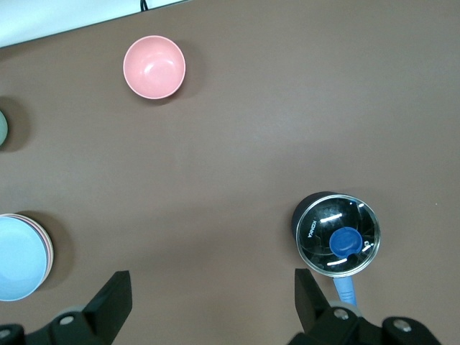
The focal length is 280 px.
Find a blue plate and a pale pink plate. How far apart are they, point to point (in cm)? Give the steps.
Blue plate: pixel (23, 249), depth ≈ 66.0 cm
Pale pink plate: pixel (154, 64), depth ≈ 64.4 cm
Difference in the image plane ≈ 54.1 cm
Depth difference = 66.0 − 64.4 = 1.6 cm
Straight-line distance = √(difference in the image plane² + depth difference²) = √(54.1² + 1.6²) = 54.1 cm
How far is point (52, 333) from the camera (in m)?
0.097
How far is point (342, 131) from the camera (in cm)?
63.8
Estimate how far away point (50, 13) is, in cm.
63.0
